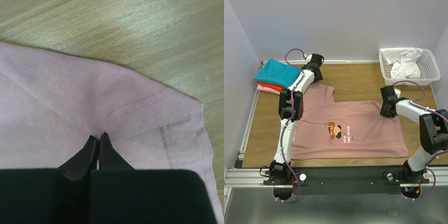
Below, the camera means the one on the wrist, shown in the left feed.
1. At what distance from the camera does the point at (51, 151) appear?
16.0 cm
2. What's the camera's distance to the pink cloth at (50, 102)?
14.2 cm
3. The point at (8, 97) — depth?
14.2 cm
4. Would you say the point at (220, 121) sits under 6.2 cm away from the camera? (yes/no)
no
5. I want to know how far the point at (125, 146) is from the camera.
16.0 cm
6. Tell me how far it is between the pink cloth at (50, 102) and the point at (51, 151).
4.6 cm
